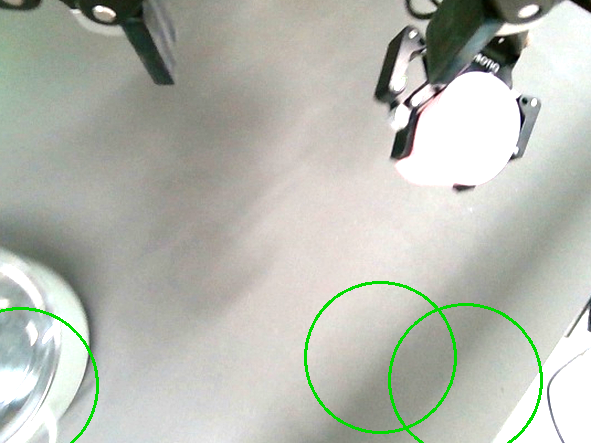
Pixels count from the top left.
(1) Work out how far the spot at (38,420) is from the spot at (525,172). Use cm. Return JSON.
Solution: {"value_cm": 82}
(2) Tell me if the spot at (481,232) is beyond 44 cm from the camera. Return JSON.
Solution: {"value": true}
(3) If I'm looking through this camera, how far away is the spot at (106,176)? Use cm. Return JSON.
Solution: {"value_cm": 63}
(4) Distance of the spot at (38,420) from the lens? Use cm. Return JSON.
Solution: {"value_cm": 43}
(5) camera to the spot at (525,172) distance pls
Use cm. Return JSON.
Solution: {"value_cm": 78}
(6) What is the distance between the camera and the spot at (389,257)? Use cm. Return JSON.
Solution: {"value_cm": 68}
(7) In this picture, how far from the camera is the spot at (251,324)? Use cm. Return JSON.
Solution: {"value_cm": 61}
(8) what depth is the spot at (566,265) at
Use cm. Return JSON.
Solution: {"value_cm": 74}
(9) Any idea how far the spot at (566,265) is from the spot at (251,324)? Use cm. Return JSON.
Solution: {"value_cm": 55}
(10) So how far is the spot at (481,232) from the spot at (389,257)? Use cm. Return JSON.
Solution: {"value_cm": 18}
